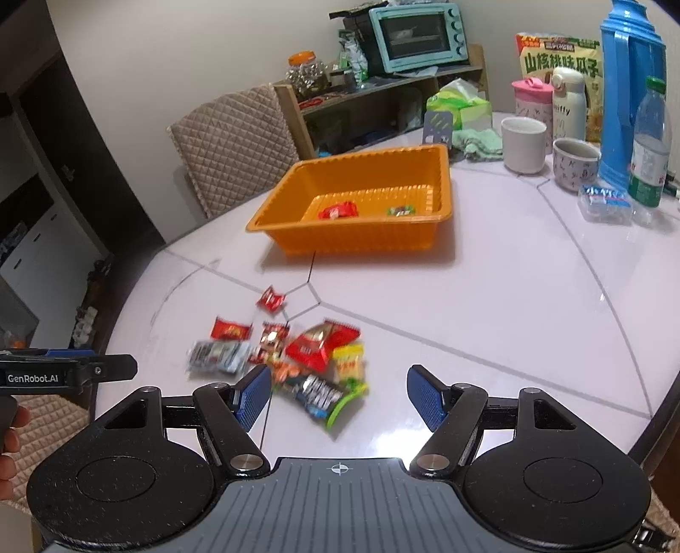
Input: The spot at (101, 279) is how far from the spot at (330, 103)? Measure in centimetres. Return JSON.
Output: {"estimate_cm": 254.6}
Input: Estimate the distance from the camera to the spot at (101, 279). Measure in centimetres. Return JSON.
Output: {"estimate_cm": 229.0}
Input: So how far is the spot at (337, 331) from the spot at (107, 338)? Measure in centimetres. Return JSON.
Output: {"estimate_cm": 45.8}
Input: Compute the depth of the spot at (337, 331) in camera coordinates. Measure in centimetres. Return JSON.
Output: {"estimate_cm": 31.8}
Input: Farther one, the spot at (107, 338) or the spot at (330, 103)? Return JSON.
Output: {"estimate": "spot at (330, 103)"}
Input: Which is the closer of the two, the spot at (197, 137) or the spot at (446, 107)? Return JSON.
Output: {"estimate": "spot at (446, 107)"}
